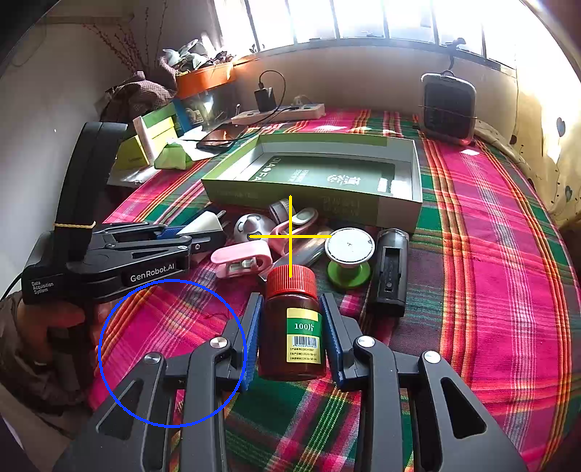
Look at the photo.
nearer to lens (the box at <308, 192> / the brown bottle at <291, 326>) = brown bottle
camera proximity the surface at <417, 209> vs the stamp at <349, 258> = stamp at <349, 258>
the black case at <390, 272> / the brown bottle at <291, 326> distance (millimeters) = 85
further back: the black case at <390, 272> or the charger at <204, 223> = charger
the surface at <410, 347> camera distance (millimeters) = 118
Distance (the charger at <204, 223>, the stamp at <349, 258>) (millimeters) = 136
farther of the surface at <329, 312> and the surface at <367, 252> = surface at <367, 252>
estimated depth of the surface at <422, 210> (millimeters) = 202
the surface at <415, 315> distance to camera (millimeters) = 132
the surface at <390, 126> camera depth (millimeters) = 393
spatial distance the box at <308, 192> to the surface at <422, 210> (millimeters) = 122
